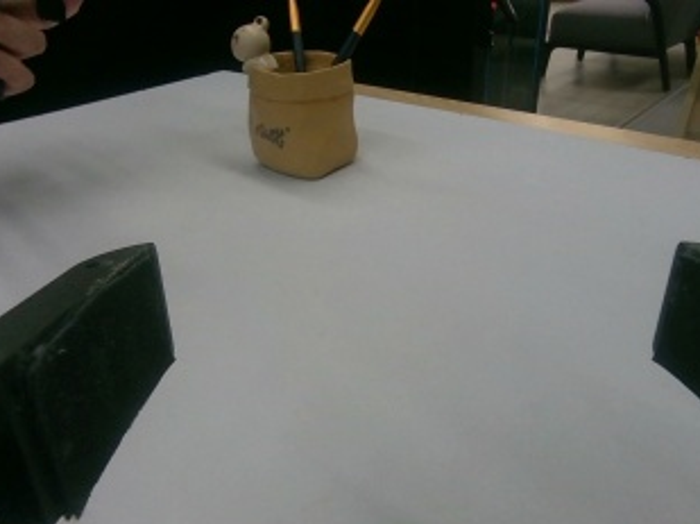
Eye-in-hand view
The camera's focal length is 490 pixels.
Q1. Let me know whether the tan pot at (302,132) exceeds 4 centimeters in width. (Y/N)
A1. Y

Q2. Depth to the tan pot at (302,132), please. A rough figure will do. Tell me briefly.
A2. Measured from the camera, the tan pot at (302,132) is 14 inches away.

